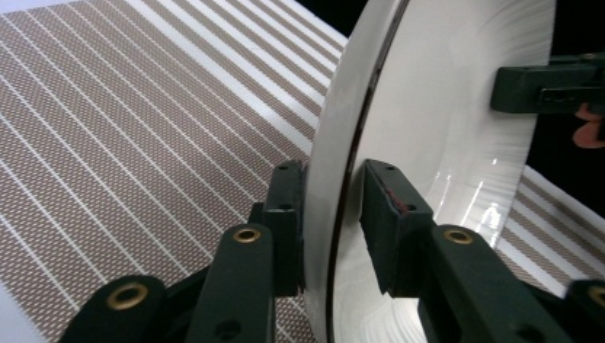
Is pixel (551, 276) at less than 0.4 m from the camera? Answer yes or no.
yes
closer to camera: pixel (307, 332) or pixel (361, 244)? Tell me briefly.
Pixel (361, 244) is the nearer one.
What's the distance from my viewpoint to pixel (85, 159)? Tell me briefly.
0.161 m or so.
Am I right that pixel (485, 214) is closer to the camera than pixel (63, 294), or not? Answer yes or no.
no
How far apart, point to point, are pixel (307, 332) and pixel (63, 294)? Tell me briefly.
About 0.103 m apart.
